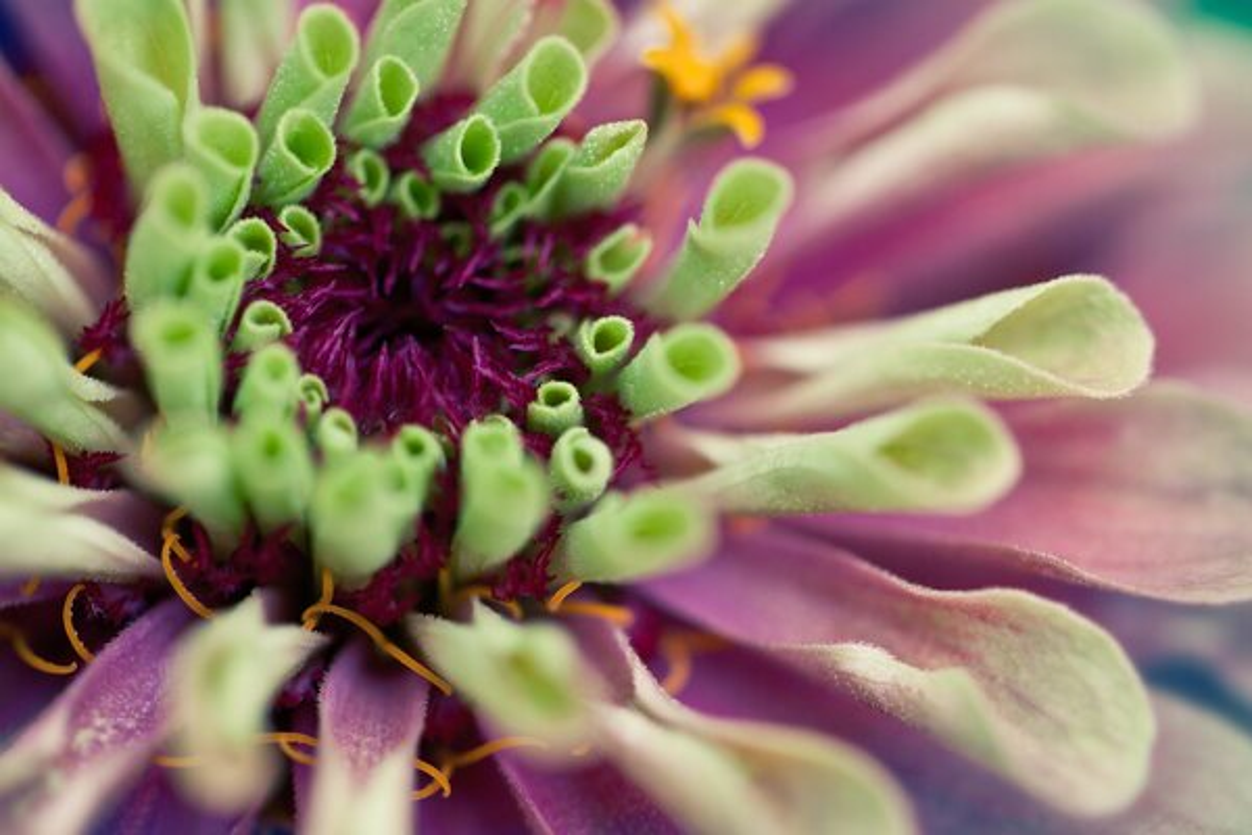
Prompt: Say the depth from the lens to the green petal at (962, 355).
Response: Approx. 0.110 metres

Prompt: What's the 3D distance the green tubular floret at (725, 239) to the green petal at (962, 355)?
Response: Approx. 0.010 metres

